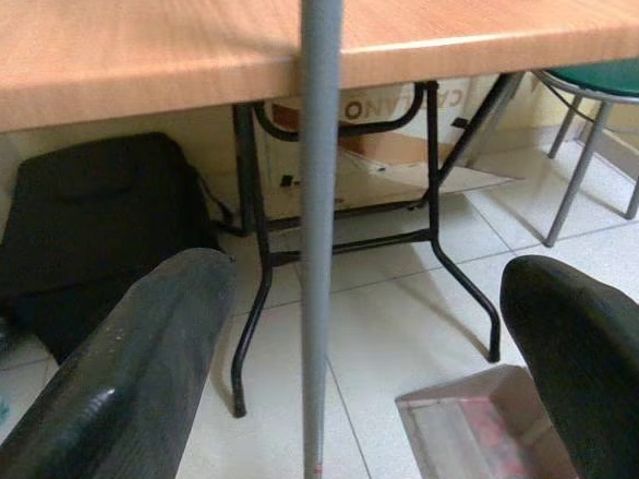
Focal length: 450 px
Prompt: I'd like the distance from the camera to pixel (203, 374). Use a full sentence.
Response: In this image, the depth of pixel (203, 374) is roughly 8.7 centimetres.

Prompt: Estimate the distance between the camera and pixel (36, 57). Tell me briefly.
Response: Pixel (36, 57) sits 22.3 centimetres from the camera.

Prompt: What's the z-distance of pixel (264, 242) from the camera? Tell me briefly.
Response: The photo places pixel (264, 242) at a depth of 81.7 centimetres.

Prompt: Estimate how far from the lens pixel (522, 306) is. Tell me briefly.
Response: The distance from the camera to pixel (522, 306) is 9.4 centimetres.

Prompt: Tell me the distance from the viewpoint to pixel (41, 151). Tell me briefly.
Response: The z-distance from the camera to pixel (41, 151) is 105.3 centimetres.

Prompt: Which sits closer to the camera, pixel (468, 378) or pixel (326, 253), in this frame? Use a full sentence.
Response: Of the two, pixel (468, 378) and pixel (326, 253), the one nearest the camera is pixel (326, 253).

